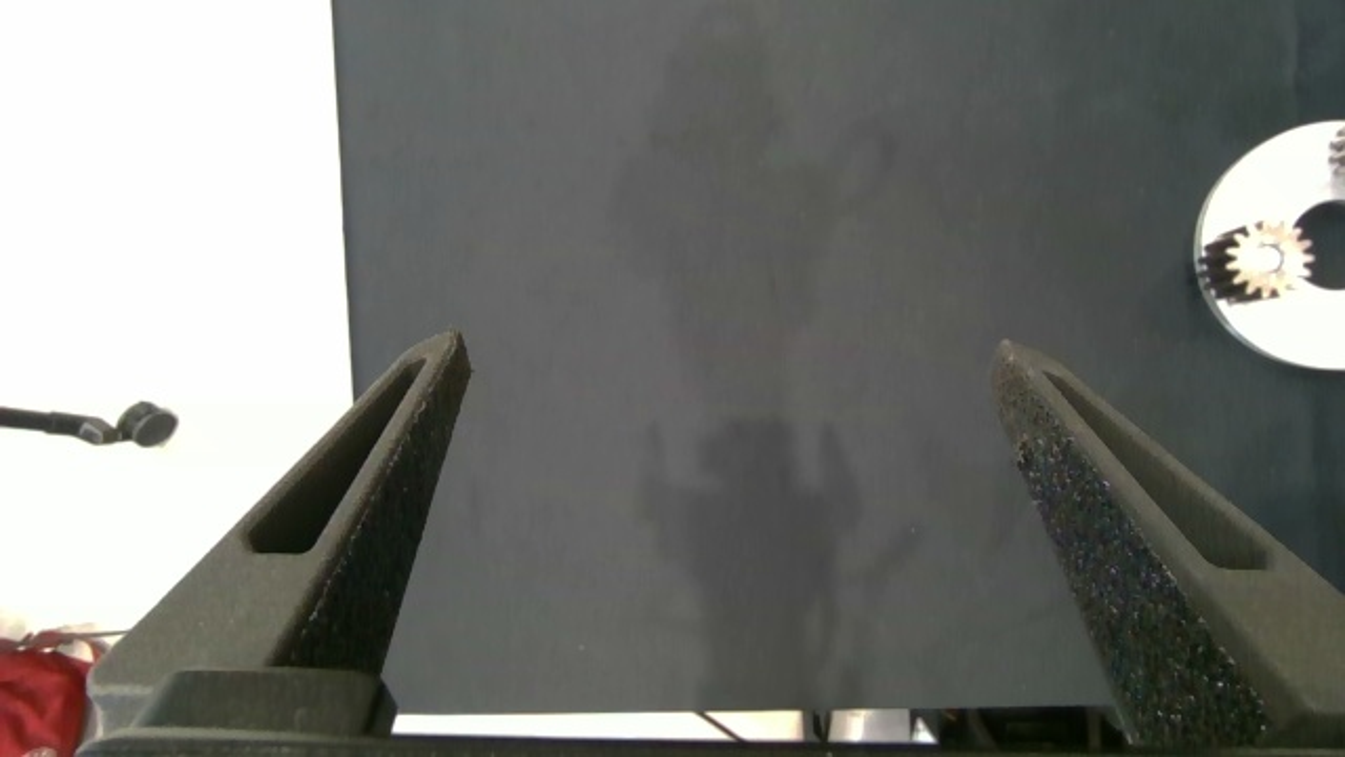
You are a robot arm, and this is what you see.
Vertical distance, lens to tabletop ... 43.4 cm.
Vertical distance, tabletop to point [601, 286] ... 0.0 cm.
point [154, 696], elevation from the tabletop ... 37.8 cm.
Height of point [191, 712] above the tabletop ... 37.9 cm.
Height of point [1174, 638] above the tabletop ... 35.1 cm.
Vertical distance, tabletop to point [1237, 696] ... 36.0 cm.
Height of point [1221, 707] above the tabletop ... 35.8 cm.
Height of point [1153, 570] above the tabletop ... 34.8 cm.
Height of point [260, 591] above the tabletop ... 36.8 cm.
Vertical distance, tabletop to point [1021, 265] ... 0.0 cm.
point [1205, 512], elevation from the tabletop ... 34.1 cm.
